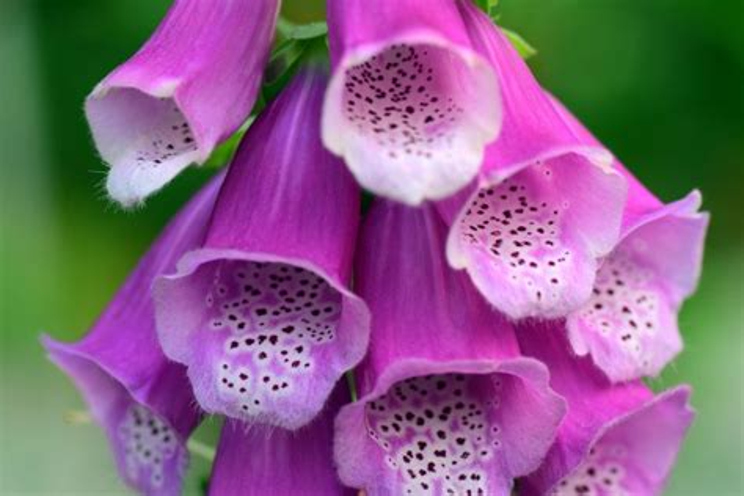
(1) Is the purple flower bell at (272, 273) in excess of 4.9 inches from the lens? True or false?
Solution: true
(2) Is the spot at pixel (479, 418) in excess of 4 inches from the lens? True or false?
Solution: true
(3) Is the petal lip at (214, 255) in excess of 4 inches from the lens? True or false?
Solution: true
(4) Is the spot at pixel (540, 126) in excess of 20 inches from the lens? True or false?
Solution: false
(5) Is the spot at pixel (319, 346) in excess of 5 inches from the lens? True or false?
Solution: true
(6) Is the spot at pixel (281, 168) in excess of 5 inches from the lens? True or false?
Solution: true
